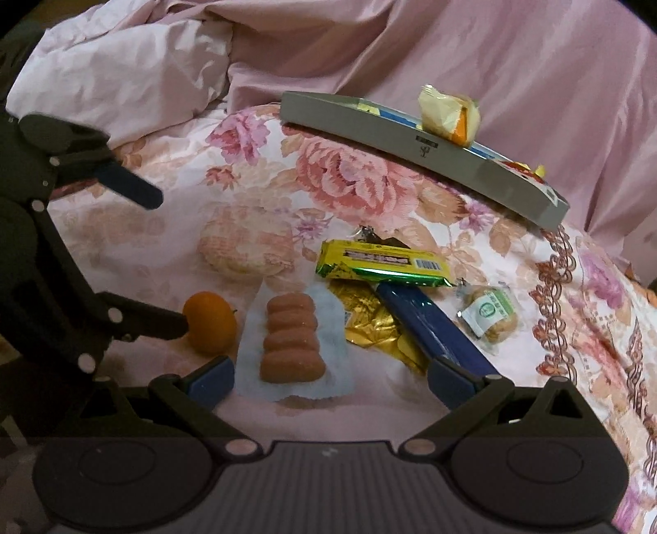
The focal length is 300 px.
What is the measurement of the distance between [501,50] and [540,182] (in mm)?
377

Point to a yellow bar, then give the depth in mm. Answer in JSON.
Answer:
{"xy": [381, 263], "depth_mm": 225}

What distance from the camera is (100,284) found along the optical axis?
169mm

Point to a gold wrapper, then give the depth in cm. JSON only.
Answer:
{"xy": [369, 324], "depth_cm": 20.7}

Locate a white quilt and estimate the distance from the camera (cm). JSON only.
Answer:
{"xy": [122, 74], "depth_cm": 22.3}

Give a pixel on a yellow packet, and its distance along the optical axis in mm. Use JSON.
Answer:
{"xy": [447, 112], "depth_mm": 234}

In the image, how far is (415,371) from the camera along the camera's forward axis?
18.9 centimetres

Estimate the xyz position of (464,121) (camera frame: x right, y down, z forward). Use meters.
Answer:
(0.125, -0.153, 0.234)

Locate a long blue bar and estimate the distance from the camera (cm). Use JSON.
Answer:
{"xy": [427, 328], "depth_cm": 18.1}

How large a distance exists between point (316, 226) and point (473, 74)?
46.3cm

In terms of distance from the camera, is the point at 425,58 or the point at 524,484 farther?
the point at 425,58

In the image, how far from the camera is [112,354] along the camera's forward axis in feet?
0.468

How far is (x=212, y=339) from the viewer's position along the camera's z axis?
0.160m

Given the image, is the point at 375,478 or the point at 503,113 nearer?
the point at 375,478

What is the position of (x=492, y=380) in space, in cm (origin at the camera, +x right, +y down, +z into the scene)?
(5.2, 3.0, 8.4)

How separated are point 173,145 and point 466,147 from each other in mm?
366

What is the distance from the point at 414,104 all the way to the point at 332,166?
31.9 cm

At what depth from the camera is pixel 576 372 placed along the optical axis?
205 mm

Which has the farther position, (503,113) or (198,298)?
(503,113)

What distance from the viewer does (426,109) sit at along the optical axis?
0.239 meters

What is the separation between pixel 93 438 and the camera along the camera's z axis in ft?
0.152

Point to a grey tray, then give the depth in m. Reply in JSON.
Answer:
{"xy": [410, 148], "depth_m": 0.280}

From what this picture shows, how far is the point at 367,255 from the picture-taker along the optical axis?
0.235m
